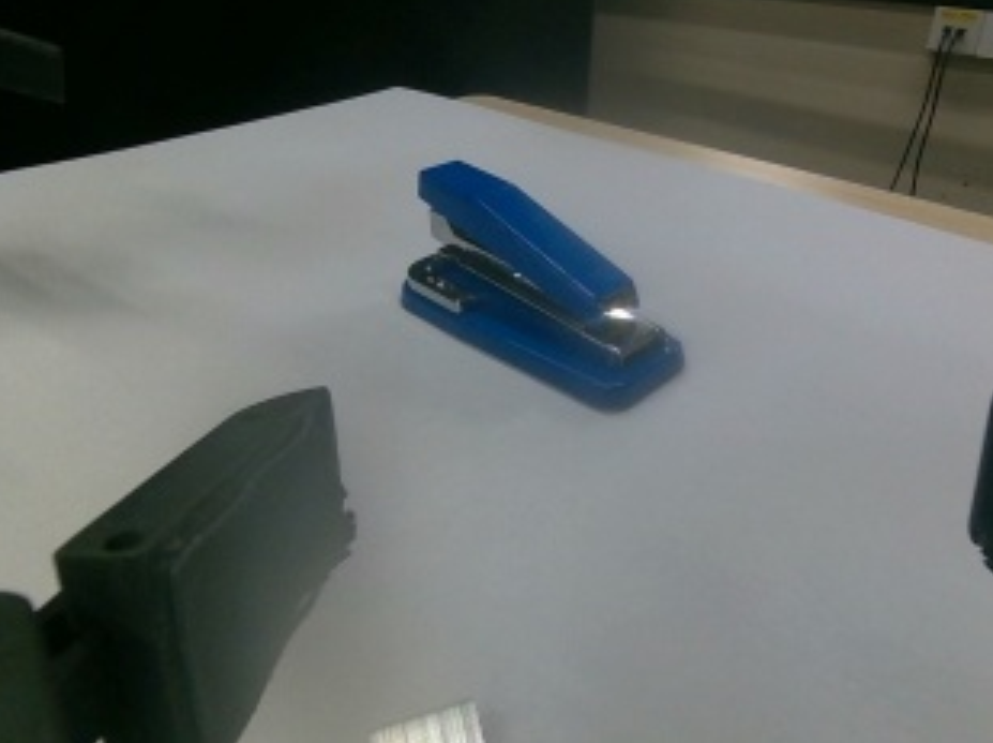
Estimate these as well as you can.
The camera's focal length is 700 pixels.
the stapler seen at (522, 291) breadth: 58 mm
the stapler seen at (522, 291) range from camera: 288 mm
